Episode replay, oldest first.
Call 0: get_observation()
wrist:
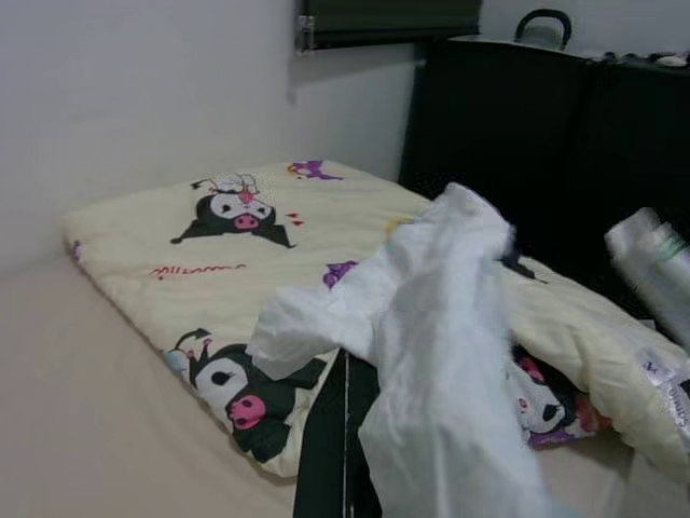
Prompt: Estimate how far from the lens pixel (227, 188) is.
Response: 93.5 cm.

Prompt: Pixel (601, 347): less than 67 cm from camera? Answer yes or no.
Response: yes

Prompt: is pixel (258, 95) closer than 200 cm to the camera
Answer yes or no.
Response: yes

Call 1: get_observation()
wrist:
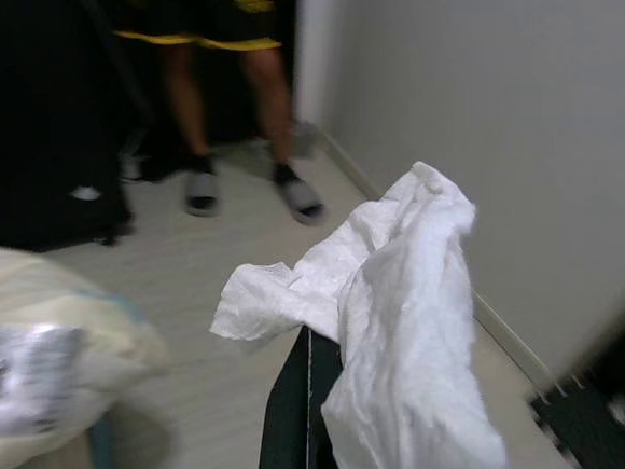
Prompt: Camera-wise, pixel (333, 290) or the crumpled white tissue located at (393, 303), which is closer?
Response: That would be the crumpled white tissue located at (393, 303).

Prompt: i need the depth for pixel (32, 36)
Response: Close to 91.5 cm.

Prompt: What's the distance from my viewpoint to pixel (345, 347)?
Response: Estimated at 8.0 cm.

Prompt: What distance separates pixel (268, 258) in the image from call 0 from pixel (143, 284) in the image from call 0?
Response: The distance is about 21.3 cm.

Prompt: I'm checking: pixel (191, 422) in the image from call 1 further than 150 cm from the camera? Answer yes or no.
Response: no

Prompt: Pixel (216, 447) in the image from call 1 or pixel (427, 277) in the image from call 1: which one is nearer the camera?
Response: Pixel (427, 277) in the image from call 1.

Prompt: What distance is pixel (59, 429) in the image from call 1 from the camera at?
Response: Depth: 43.2 cm.

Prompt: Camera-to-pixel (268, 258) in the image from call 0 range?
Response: Roughly 80.5 cm from the viewpoint.

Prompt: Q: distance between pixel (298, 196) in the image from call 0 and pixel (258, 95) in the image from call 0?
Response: They're about 25.1 cm apart.

